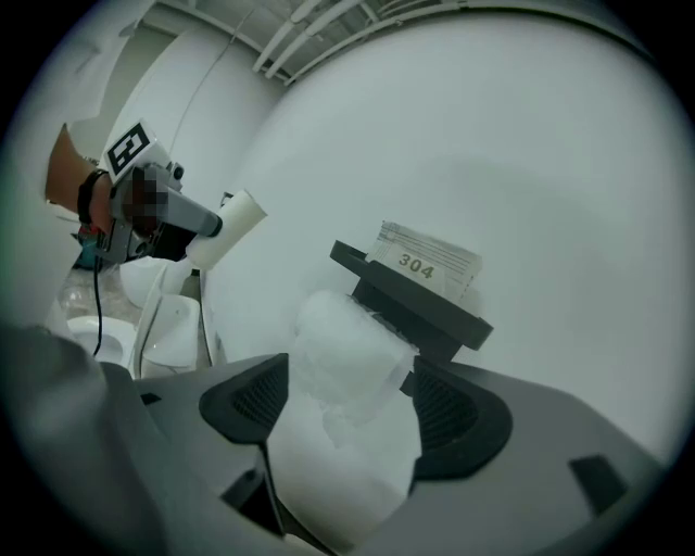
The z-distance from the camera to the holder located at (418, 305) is 11.5 centimetres.
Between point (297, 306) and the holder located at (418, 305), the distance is 28.6 centimetres.
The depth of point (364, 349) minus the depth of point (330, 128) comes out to -28.0 centimetres.
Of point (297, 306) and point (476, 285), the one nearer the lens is point (476, 285).
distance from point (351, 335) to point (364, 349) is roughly 1.7 centimetres
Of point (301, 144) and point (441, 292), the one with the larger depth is point (301, 144).
